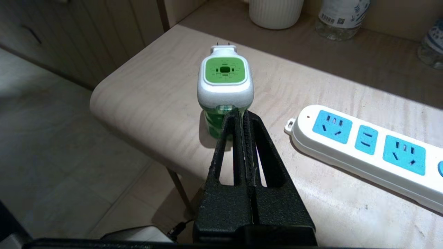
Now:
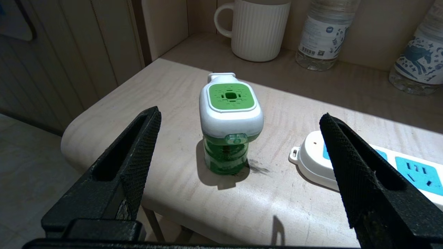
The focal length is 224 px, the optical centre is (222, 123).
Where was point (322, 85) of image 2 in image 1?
[337, 56]
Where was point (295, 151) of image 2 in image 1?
[291, 123]
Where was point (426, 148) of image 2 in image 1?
[431, 129]
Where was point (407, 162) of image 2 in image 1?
[398, 141]
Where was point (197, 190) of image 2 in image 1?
[197, 151]
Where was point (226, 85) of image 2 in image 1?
[222, 59]
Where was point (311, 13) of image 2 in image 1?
out of view
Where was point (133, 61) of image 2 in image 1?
[158, 24]
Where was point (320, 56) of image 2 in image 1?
[340, 25]
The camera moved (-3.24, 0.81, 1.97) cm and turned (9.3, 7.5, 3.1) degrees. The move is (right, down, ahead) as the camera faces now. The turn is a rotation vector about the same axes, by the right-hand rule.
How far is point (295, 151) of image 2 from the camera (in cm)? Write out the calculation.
In image 1: (291, 123)
Lens distortion: small
Without the rotation = (291, 123) rotated by (-9.3, -7.5, -3.1) degrees = (261, 156)
Disparity in x = 261 - 295 = -34 px
Pixels from centre = 261 - 222 = 39 px
Depth = (focal length · move right - pixels from centre · move ahead) / disparity = (224 · (-3.24) - 39 · 1.97) / (-34) = (-725.76 - 76.83) / (-34) = -802.59 / (-34) = 23.6 cm
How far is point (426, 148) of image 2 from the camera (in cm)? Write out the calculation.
In image 1: (431, 129)
Lens distortion: small
Without the rotation = (431, 129) rotated by (-9.3, -7.5, -3.1) degrees = (385, 154)
Disparity in x = 385 - 426 = -41 px
Pixels from centre = 385 - 222 = 163 px
Depth = (focal length · move right - pixels from centre · move ahead) / disparity = (224 · (-3.24) - 163 · 1.97) / (-41) = (-725.76 - 321.11) / (-41) = -1046.87 / (-41) = 25.5 cm
